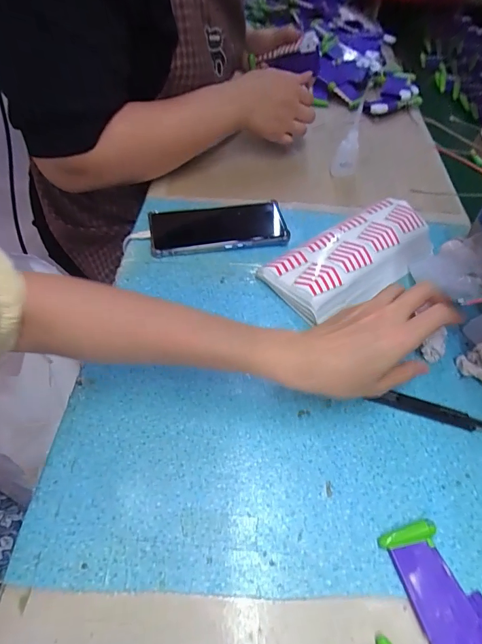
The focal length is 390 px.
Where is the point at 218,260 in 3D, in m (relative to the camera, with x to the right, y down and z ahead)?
(-0.027, -0.072, 0.463)

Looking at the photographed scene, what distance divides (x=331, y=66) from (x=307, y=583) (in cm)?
85.7

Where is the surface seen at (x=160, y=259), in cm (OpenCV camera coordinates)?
(-9.5, -7.3, 46.1)

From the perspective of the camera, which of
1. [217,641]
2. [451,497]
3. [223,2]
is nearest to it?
[217,641]

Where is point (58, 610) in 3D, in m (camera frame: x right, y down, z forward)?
(-0.120, 0.189, 0.254)

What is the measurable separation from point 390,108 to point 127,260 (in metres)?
0.555

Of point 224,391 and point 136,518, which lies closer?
point 136,518

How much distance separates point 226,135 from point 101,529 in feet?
1.636

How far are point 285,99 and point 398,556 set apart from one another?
1.761ft

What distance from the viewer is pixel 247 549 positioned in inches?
11.20

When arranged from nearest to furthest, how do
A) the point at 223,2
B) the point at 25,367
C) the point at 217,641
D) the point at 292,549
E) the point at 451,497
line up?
the point at 217,641 → the point at 292,549 → the point at 451,497 → the point at 223,2 → the point at 25,367

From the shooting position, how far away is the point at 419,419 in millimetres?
354

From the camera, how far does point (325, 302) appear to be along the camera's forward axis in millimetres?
404

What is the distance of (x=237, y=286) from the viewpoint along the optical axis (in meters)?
0.443

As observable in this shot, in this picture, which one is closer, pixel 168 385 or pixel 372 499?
pixel 372 499

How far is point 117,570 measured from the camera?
27.0 cm

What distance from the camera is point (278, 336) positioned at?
31.9 centimetres

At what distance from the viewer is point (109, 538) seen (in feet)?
0.922

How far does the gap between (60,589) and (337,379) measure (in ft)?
0.792

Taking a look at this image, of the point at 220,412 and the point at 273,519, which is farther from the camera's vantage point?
the point at 220,412

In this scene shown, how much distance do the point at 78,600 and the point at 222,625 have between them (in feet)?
0.319

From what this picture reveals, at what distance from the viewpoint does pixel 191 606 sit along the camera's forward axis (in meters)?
0.262

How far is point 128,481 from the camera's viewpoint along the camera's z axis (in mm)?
306
